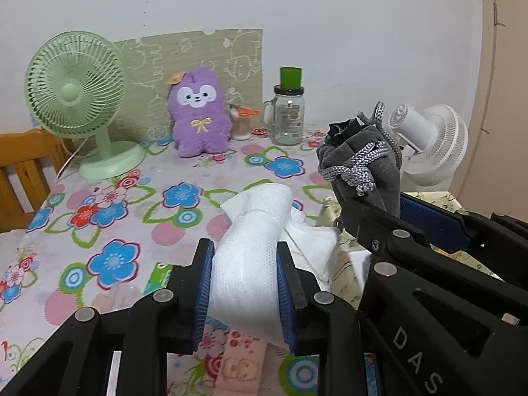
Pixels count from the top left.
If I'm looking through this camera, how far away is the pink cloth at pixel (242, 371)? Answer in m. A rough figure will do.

0.20

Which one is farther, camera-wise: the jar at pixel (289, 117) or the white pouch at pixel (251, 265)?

jar

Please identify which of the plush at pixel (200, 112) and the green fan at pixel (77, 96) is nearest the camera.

green fan

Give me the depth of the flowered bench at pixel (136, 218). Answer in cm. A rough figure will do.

41

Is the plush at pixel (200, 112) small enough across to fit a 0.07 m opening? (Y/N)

N

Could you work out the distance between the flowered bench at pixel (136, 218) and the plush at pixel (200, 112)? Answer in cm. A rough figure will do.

28

